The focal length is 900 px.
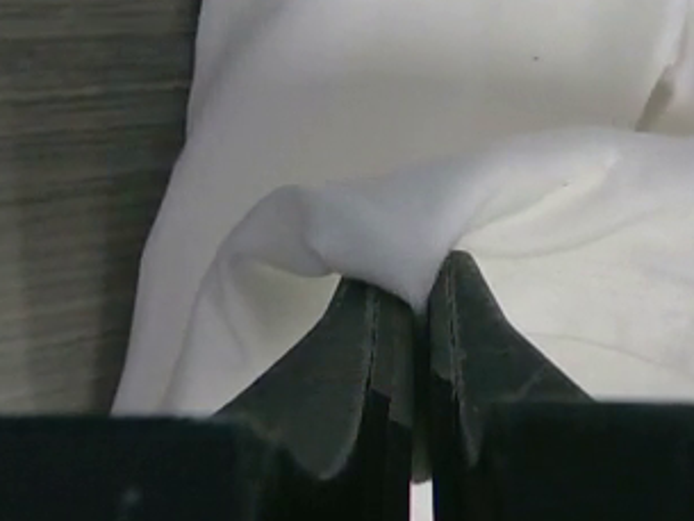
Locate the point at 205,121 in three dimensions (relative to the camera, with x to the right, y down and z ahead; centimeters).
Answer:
(-2.9, -2.9, 18.5)

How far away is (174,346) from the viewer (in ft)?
0.64

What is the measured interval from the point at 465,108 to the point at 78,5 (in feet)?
0.29

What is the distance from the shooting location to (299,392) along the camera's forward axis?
85mm

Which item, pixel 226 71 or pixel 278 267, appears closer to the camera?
pixel 278 267

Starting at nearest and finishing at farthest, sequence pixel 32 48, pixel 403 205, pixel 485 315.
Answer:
pixel 485 315 → pixel 403 205 → pixel 32 48

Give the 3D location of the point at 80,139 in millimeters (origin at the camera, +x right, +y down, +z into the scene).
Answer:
(-54, -25, 188)

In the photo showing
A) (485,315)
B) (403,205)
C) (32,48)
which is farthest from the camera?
(32,48)

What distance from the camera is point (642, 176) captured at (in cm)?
17.4

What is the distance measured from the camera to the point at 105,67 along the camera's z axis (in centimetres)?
18.5

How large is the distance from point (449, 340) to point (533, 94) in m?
0.13

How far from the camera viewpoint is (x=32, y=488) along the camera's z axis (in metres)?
0.03

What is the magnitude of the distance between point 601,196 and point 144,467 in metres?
0.15

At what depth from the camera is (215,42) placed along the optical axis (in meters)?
0.18

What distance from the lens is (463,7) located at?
0.653 ft

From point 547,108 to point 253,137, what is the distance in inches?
3.11

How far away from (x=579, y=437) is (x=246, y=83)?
6.25 inches

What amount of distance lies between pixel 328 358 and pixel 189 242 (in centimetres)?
10.1

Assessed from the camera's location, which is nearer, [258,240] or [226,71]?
[258,240]

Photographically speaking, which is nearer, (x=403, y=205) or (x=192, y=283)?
(x=403, y=205)

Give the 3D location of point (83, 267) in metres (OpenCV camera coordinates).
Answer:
(-0.056, 0.001, 0.197)

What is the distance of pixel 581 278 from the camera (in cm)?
18.2

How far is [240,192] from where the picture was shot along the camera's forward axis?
0.622ft
